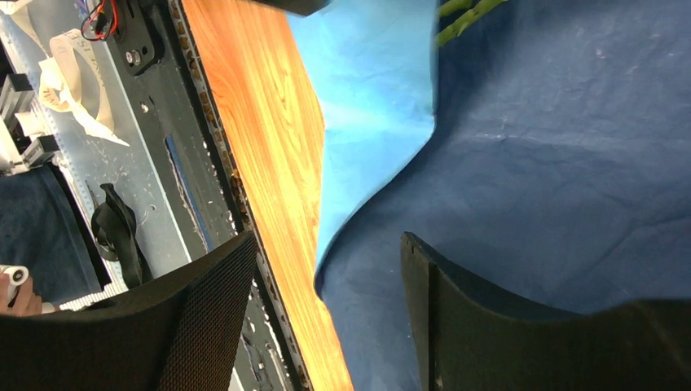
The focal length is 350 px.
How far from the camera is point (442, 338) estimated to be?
0.089 meters

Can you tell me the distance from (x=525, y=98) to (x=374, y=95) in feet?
0.222

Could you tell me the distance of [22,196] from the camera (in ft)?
2.468

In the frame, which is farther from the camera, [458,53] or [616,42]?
[458,53]

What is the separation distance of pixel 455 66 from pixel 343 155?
71 millimetres

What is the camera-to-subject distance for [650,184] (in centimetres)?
12.5

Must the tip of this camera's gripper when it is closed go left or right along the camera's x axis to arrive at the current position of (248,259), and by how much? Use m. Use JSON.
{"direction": "left", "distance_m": 0.031}

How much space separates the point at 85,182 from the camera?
0.597 m

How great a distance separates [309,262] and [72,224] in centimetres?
76.8

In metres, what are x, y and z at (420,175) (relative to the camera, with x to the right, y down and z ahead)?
(0.039, -0.009, 0.174)

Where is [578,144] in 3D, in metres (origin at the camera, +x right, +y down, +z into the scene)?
(0.092, -0.019, 0.136)

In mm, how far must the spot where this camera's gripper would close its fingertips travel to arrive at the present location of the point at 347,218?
32

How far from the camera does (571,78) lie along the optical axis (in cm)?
13.0

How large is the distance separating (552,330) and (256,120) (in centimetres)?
24.4

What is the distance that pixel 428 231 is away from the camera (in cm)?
16.3

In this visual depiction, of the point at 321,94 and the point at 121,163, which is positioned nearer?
the point at 321,94

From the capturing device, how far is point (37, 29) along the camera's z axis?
48.8 cm

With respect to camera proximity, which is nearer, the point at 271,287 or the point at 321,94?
the point at 321,94

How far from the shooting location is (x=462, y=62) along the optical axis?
0.153 metres

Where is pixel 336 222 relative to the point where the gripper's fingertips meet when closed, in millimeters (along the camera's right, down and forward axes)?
(3, -4, 33)

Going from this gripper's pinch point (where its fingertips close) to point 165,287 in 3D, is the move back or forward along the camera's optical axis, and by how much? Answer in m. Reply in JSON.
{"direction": "back", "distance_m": 0.063}

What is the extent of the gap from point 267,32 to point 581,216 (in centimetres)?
19.9

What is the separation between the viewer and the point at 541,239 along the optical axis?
0.443 feet

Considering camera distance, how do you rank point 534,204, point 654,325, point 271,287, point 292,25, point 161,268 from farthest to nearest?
point 161,268 → point 271,287 → point 292,25 → point 534,204 → point 654,325

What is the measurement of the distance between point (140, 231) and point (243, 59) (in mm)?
362

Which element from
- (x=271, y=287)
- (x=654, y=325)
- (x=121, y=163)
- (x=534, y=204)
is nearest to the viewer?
(x=654, y=325)

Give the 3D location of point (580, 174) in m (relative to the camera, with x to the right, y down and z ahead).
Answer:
(0.093, -0.007, 0.136)
